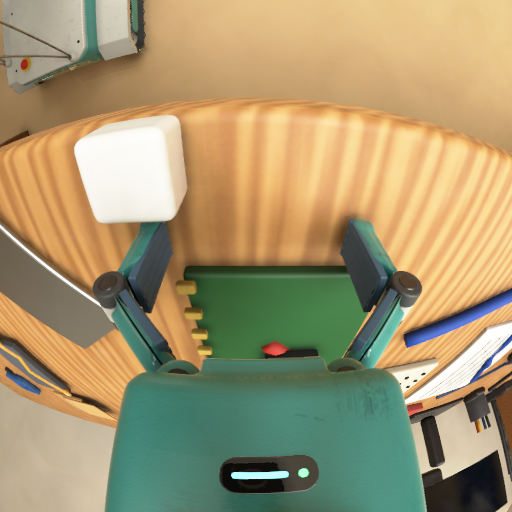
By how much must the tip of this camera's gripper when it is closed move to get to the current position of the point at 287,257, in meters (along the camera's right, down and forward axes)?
(0.018, 0.012, 0.016)

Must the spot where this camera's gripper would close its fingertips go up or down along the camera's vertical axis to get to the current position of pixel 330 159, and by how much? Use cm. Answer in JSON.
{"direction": "up", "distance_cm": 3.4}

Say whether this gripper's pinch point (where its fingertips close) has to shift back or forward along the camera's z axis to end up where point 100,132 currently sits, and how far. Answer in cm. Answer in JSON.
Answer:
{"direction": "back", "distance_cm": 5.8}

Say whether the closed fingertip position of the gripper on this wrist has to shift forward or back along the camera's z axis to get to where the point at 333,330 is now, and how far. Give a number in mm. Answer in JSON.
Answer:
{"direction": "forward", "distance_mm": 54}

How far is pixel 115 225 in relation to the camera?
13.3cm

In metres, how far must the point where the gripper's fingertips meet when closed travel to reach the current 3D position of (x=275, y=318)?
0.07

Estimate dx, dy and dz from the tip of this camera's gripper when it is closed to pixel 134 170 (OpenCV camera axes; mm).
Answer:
(-45, -20, -53)

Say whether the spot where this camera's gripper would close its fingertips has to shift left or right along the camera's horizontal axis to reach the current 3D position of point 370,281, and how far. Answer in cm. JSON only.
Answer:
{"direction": "right", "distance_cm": 4.9}

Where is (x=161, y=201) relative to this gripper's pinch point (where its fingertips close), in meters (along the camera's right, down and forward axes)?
(-0.037, -0.010, -0.044)

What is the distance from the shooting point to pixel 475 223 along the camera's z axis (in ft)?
0.44

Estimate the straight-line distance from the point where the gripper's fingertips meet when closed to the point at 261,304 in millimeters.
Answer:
52

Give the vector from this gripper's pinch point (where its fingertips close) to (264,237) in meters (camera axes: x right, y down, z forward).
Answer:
(0.004, 0.001, 0.006)

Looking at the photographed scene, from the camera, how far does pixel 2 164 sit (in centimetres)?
9.7

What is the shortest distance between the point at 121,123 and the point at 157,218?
4.4 centimetres

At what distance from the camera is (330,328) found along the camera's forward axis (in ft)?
0.62

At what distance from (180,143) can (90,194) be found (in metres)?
0.04

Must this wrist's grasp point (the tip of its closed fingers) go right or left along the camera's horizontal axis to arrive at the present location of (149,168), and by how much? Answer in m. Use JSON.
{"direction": "left", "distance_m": 0.039}

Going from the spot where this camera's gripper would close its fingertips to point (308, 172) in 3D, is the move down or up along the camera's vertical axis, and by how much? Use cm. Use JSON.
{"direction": "up", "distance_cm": 2.8}

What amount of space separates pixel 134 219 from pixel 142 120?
0.04m

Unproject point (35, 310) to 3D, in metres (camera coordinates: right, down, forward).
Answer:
(-0.216, 0.053, 0.183)
